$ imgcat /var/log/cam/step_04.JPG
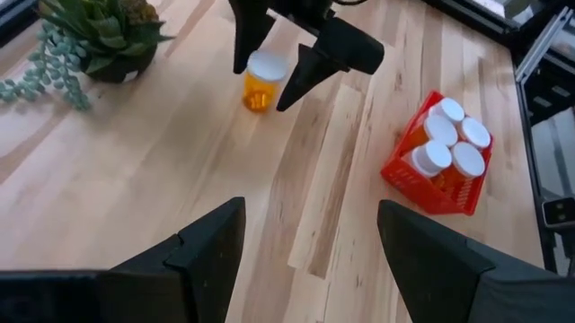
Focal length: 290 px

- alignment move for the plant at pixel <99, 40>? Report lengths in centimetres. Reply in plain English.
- The sideways and vertical offset from the gripper's axis to the plant at pixel <99, 40> is 17.9 cm left and 7.1 cm up.
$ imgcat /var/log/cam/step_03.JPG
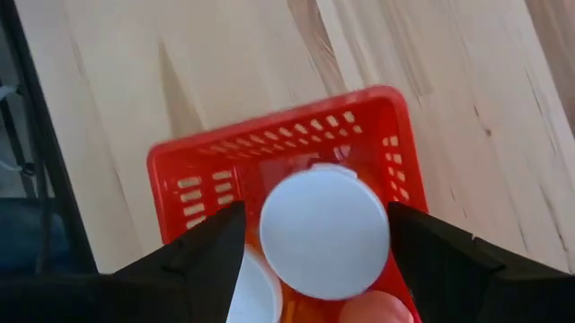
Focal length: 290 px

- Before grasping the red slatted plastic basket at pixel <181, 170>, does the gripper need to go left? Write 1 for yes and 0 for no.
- 1
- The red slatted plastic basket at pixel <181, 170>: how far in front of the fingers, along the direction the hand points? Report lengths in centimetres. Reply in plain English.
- Depth-wise, along the approach, the red slatted plastic basket at pixel <181, 170> lies in front of the fingers by 4.6 cm.
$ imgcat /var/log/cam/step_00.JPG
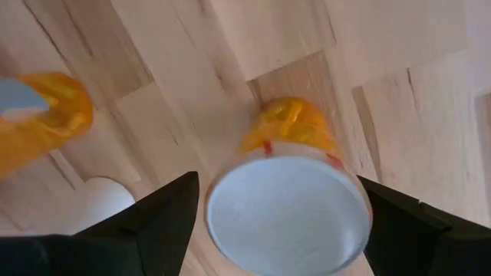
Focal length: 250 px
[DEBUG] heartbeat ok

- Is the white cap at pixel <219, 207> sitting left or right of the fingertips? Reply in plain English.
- Horizontally, the white cap at pixel <219, 207> is offset from the gripper to the left.
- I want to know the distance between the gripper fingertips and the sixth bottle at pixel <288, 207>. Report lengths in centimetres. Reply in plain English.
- The sixth bottle at pixel <288, 207> lies roughly 4.4 cm from the fingertips.
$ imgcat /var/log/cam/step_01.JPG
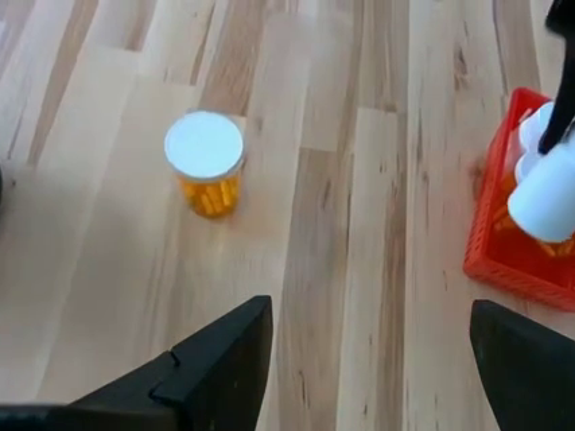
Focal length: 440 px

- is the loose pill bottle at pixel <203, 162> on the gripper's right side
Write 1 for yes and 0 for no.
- 0
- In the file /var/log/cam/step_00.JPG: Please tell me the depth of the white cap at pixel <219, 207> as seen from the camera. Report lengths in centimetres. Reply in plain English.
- In camera coordinates, the white cap at pixel <219, 207> has a depth of 6.8 cm.
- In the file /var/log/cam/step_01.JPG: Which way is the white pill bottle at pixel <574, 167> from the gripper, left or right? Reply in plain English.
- To line up with the white pill bottle at pixel <574, 167>, the gripper must shift right.
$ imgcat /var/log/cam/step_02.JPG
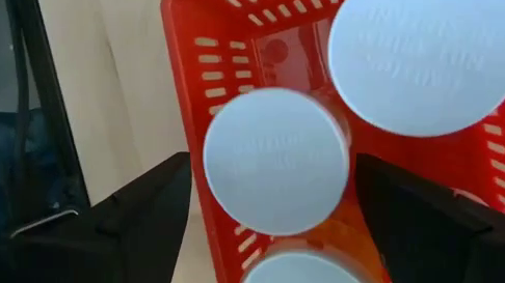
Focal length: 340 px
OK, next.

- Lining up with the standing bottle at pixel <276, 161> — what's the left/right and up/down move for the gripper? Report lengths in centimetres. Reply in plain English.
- For the TCP to aim directly at the standing bottle at pixel <276, 161>, the required in-plane correction is 0.2 cm left and 1.2 cm up.
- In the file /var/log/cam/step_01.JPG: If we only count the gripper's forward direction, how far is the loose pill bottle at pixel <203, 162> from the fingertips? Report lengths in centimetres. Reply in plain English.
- In the gripper's forward direction, the gap from the tips to the loose pill bottle at pixel <203, 162> measures 15.6 cm.
